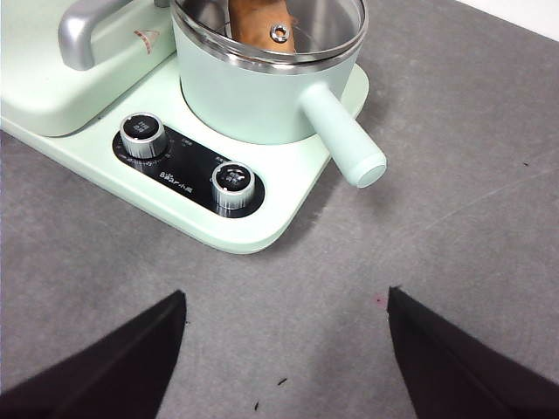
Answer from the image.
After the chrome handle at (82,17) and the orange-brown potato at (253,17) trade places, the chrome handle at (82,17) ends up on which side of where it started in the image, left or right? right
If the orange-brown potato at (253,17) were turned to face the chrome handle at (82,17), would it be facing to the left or right in the photo? left
